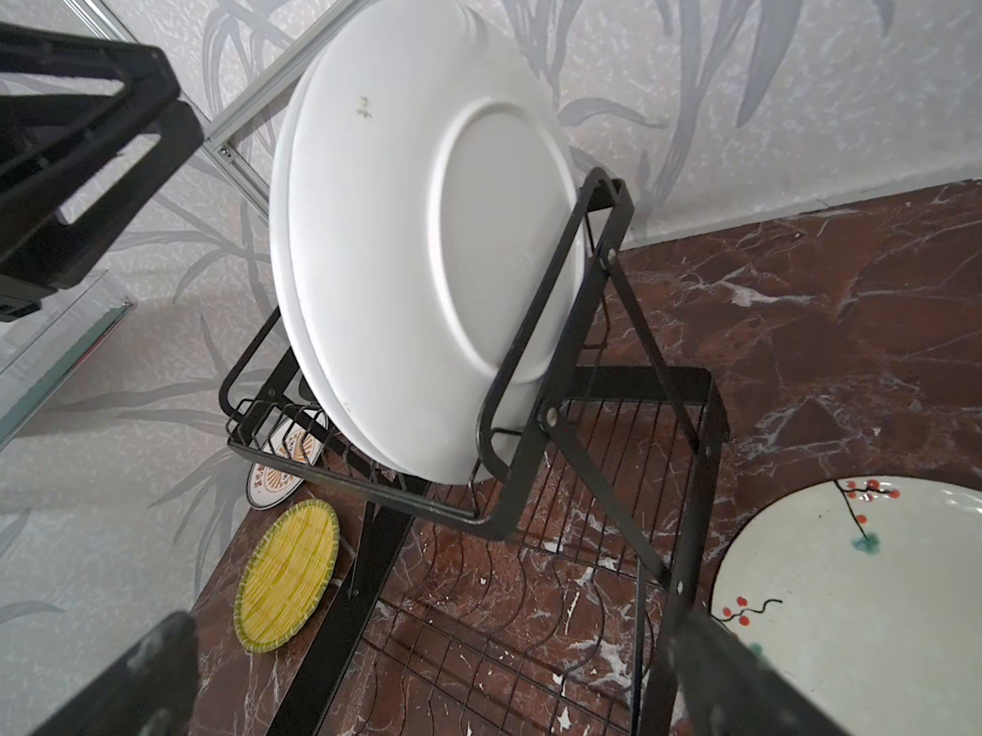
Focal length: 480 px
Question: What is the longest dimension of the white plate near 432,192? I need it in millimetres.
Answer: It measures roughly 167 mm.

Question: If I'm looking through this camera, how far away is the white plate near 432,192? I need it in millimetres.
Answer: That's 172 mm.

